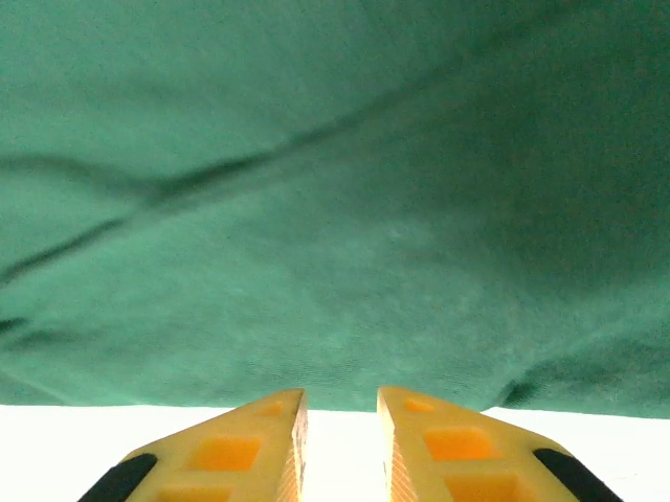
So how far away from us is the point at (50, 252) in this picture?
about 20.2 cm
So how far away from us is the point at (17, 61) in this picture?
about 16.2 cm
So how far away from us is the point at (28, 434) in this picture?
about 29.8 cm
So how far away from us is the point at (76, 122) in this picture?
about 16.2 cm
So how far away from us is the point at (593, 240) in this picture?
about 10.8 cm
